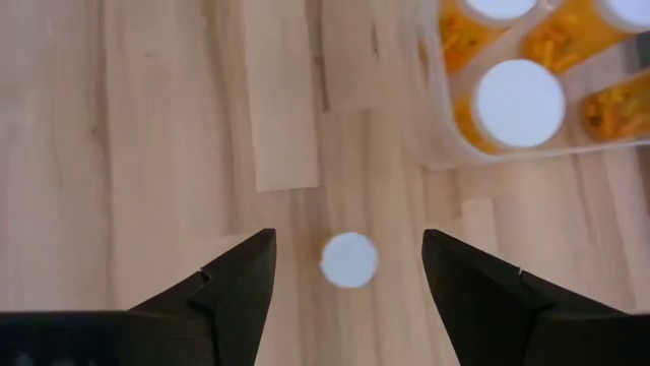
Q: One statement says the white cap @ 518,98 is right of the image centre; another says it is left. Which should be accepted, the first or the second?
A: the first
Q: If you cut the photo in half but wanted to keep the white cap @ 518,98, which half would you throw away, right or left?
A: left
